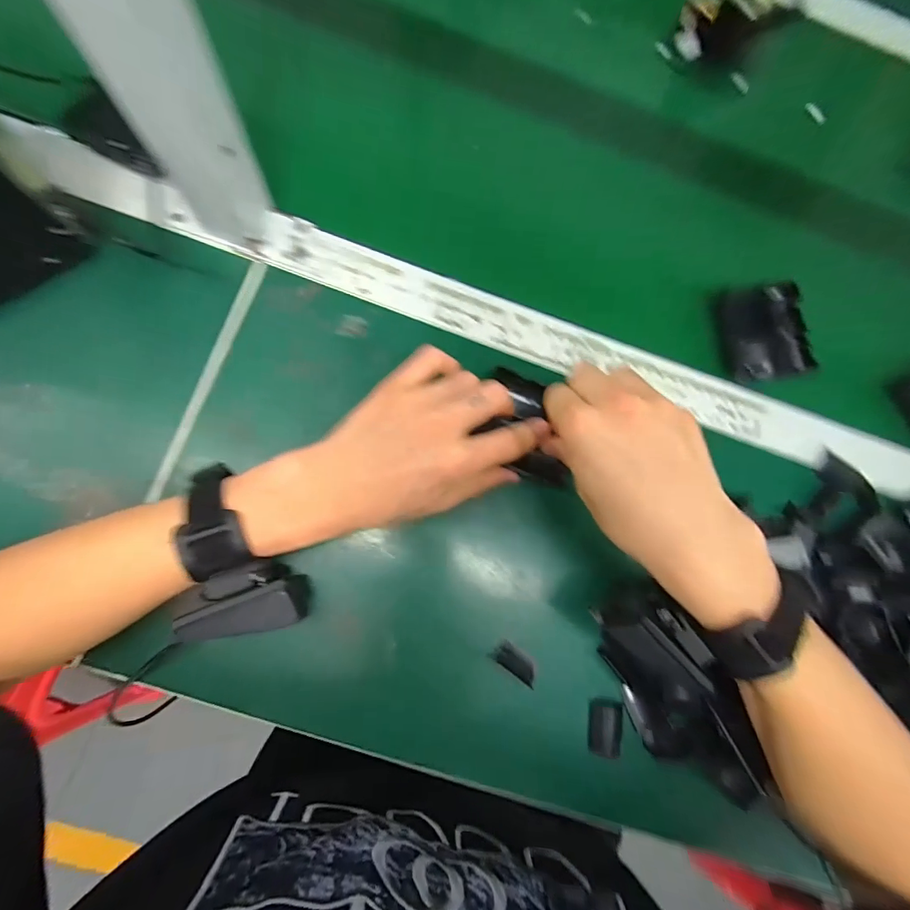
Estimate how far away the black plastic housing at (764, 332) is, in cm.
36.6
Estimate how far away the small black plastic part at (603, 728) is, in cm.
31.2
